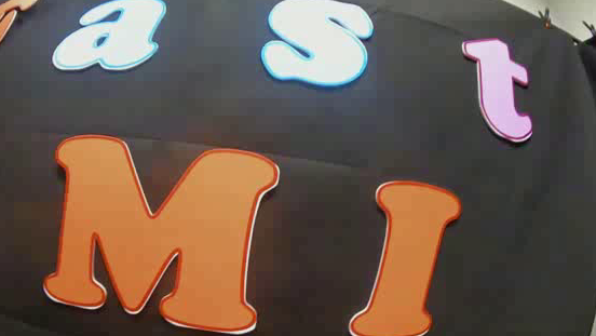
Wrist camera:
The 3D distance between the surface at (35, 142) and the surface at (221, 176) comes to 13.0 inches.
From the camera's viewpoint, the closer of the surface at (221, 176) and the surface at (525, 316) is the surface at (221, 176).
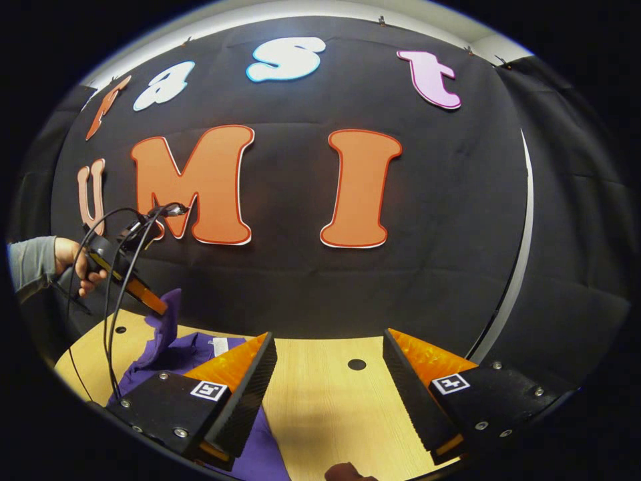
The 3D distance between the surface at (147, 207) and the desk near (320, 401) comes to 26.5 inches.
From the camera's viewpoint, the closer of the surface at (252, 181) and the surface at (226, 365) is the surface at (226, 365).
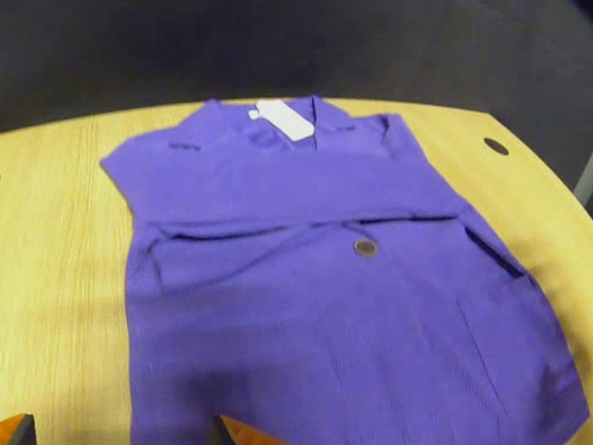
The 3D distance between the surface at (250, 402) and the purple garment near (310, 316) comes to 3.7 inches.
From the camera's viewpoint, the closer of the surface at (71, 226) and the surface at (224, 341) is the surface at (224, 341).
